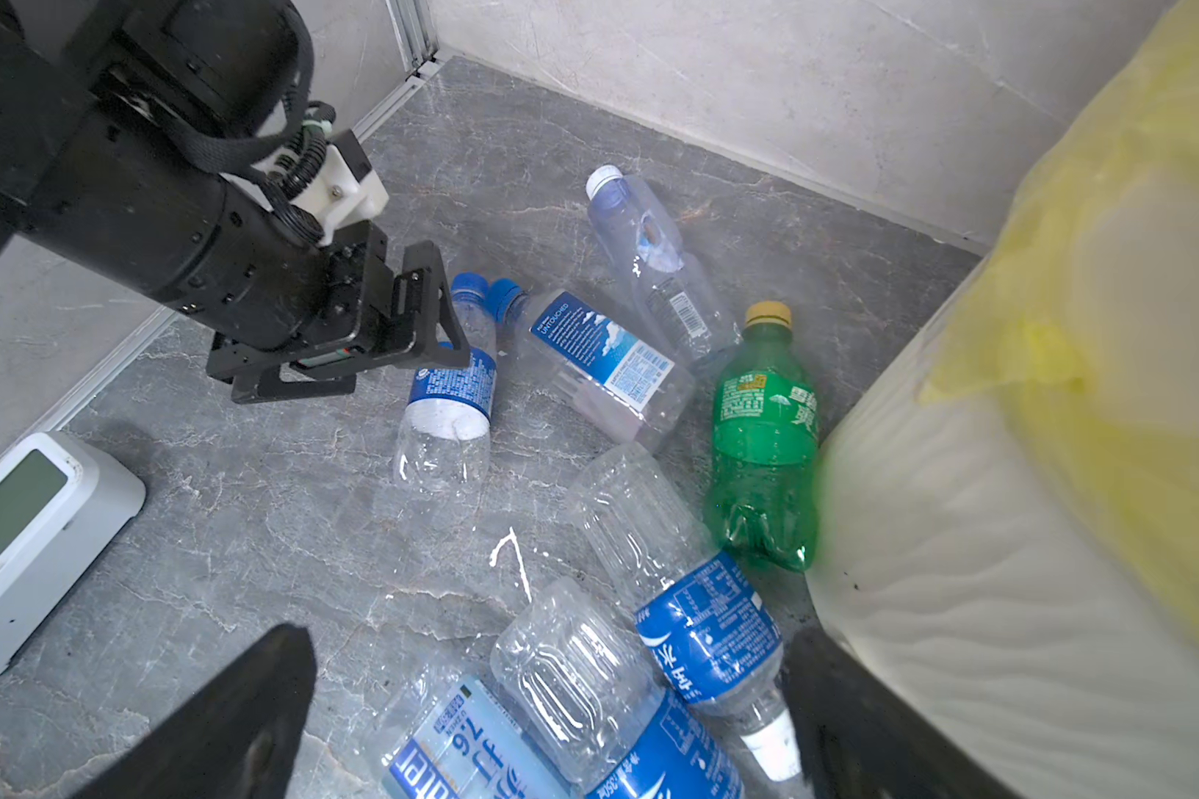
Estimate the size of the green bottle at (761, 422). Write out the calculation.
Real size ≈ 15.9 cm
Opposite edges: (761, 302), (761, 557)
Size in the image = 557 - 302 = 255 px
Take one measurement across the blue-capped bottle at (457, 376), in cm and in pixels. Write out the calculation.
Real size ≈ 15.5 cm
Opposite edges: (434, 497), (477, 275)
Size in the image = √((477 - 434)² + (497 - 275)²) = 226 px
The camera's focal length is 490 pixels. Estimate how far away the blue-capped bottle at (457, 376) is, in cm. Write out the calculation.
Distance from the camera = focal length · real size / size in the image = 490 · 15.5 / 226 = 33.6 cm
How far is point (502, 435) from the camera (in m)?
0.361
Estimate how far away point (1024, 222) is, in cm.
14.1
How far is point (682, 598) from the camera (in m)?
0.246
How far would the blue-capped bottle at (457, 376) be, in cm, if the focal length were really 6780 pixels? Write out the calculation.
Distance from the camera = focal length · real size / size in the image = 6780 · 15.5 / 226 = 465.0 cm
